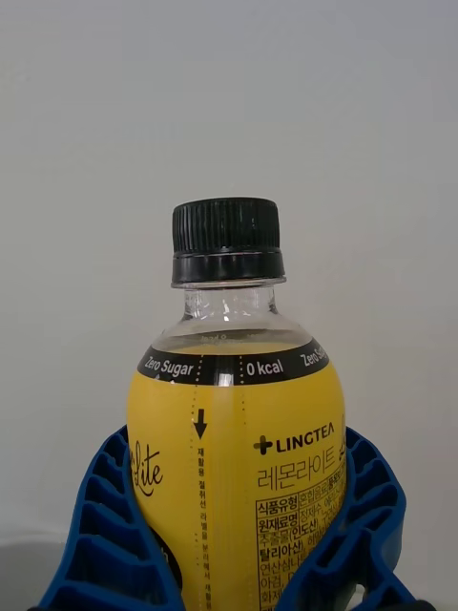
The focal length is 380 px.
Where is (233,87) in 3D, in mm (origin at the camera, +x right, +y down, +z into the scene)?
(3, -131, 223)

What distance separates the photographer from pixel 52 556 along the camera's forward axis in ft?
0.851

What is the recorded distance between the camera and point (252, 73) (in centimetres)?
22.1

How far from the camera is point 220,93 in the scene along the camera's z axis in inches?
8.80

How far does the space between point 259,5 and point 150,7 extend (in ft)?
0.217

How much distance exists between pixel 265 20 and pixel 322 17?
3.3 cm

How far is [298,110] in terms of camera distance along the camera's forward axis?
0.220 m

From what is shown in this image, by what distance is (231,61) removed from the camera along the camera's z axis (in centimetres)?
22.2

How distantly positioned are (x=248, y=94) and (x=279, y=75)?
21 millimetres

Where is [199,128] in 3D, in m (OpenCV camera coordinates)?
(-0.017, -0.108, 0.225)

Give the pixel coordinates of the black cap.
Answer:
(226,241)

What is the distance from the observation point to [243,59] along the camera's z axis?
222 mm

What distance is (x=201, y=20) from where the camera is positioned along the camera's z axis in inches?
8.77

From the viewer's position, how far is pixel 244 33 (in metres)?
0.221

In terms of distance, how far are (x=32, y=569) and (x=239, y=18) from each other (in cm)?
38.6
